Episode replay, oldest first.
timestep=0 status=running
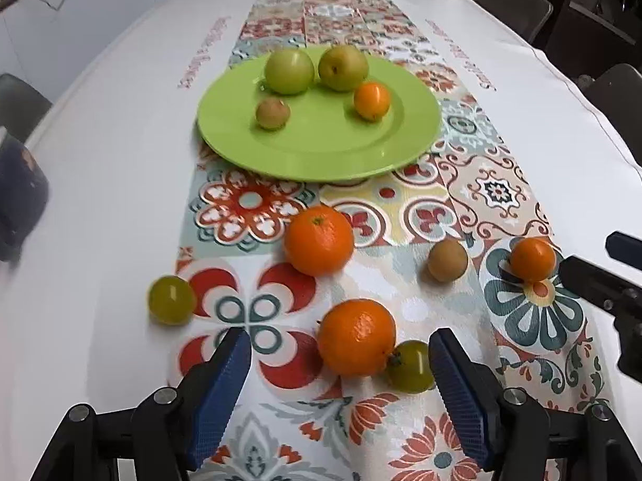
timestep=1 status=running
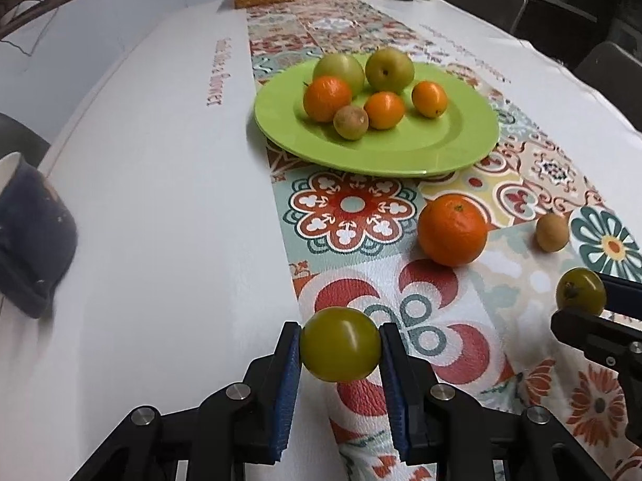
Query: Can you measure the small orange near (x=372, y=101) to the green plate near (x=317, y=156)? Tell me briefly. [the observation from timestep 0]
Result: ~7.3 cm
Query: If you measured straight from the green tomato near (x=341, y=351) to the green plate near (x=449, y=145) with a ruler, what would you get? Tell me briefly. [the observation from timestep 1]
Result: About 19.1 cm, straight-line.
